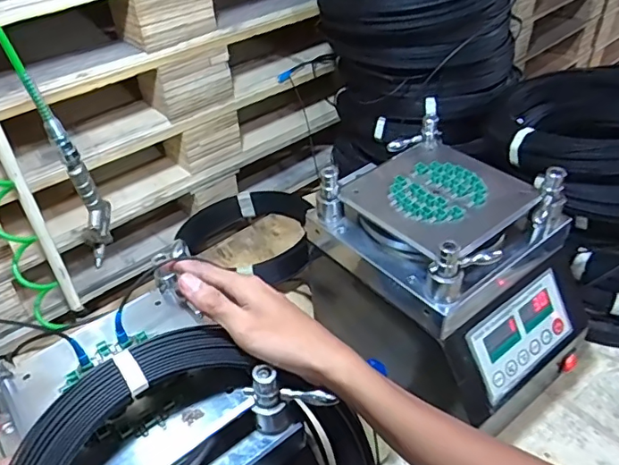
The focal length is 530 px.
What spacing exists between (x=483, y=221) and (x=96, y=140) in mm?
625

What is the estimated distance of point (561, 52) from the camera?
1806 millimetres

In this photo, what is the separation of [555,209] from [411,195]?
0.161 meters

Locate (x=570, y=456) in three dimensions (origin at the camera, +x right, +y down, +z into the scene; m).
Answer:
(0.315, 0.271, 0.660)

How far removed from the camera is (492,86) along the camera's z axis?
919 millimetres

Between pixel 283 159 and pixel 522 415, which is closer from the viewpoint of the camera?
pixel 522 415

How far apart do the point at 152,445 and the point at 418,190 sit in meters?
0.388

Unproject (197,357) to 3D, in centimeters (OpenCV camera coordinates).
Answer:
(-8.9, 9.9, 41.7)

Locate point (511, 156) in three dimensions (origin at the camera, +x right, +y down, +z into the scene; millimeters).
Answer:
(274, -104, 737)

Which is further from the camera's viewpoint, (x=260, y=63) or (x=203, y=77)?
(x=260, y=63)

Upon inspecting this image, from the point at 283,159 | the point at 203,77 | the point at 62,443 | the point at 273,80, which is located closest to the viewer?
the point at 62,443

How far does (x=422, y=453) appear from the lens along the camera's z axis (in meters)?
0.387

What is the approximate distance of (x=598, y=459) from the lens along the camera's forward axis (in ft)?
2.155

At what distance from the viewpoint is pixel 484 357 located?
1.929 feet

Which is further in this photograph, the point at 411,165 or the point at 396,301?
the point at 411,165

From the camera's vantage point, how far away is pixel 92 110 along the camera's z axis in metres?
0.960

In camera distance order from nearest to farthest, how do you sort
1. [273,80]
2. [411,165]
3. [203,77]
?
1. [411,165]
2. [203,77]
3. [273,80]

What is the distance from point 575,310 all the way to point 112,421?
1.830ft

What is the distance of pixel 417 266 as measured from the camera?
1.885 ft

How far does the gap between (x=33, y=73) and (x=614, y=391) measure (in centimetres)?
95.3

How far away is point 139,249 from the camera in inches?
40.25

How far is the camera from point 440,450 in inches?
14.99

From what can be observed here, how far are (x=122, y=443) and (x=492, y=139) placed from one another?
646mm
